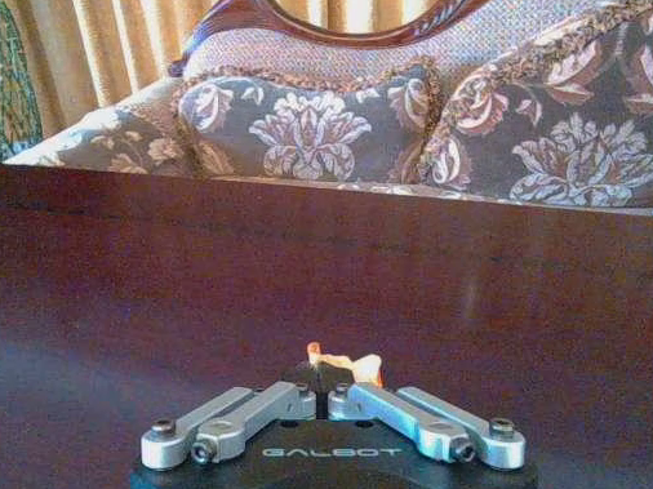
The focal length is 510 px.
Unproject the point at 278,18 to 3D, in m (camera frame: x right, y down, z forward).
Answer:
(-0.141, -0.650, 1.461)

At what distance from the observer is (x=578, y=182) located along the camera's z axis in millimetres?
1147

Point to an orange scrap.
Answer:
(337, 363)

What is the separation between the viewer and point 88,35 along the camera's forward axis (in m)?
2.14

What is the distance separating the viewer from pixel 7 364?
0.24m

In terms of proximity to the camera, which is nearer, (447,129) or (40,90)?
(447,129)

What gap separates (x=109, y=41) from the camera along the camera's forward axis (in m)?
2.14

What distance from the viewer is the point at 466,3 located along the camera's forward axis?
1.34m

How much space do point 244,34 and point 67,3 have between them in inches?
44.84

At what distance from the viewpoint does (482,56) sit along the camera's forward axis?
4.345ft

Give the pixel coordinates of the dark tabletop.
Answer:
[78,336]

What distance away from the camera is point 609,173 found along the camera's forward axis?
1130 millimetres

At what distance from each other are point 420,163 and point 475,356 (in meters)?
1.09

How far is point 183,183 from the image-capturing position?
41.2 centimetres

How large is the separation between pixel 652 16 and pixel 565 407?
111.3 cm

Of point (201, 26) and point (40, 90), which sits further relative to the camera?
point (40, 90)

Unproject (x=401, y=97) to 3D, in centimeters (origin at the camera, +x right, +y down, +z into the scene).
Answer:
(18.4, -36.2, 126.8)

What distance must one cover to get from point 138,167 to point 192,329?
1058mm

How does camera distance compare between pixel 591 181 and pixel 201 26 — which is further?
pixel 201 26
